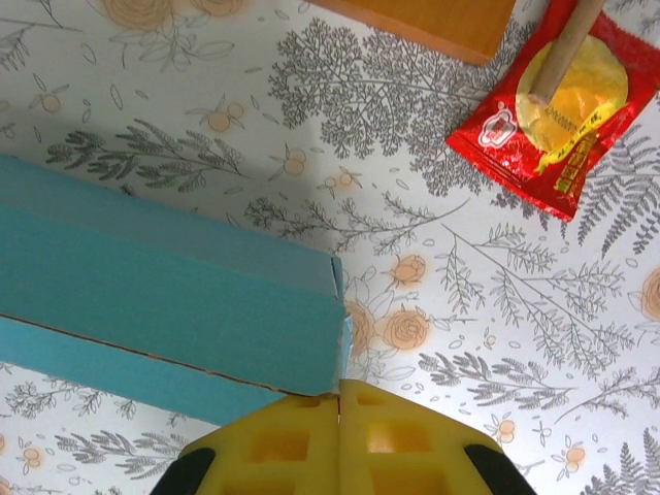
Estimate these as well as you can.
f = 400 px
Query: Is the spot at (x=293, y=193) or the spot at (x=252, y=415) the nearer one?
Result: spot at (x=252, y=415)
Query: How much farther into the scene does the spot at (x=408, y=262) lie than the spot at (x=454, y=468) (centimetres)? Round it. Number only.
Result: 19
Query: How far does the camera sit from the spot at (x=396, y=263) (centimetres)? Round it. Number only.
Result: 25
